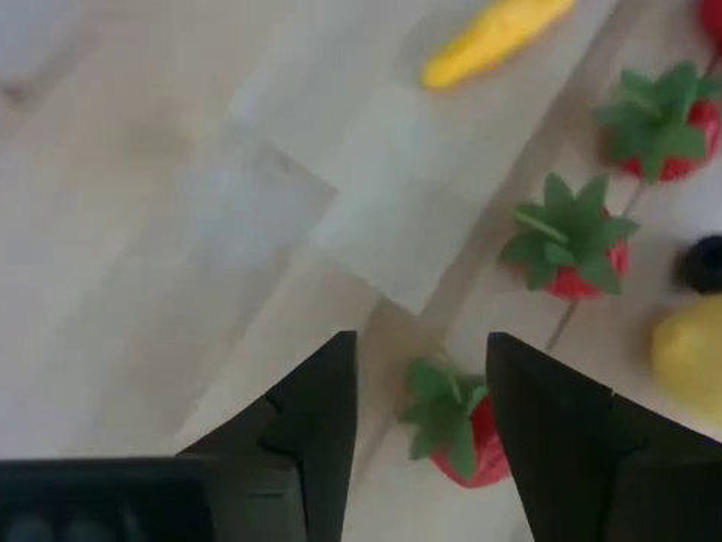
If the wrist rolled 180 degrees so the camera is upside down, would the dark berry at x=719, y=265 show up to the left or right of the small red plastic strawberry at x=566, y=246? left
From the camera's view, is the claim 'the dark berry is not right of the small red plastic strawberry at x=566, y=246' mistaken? yes
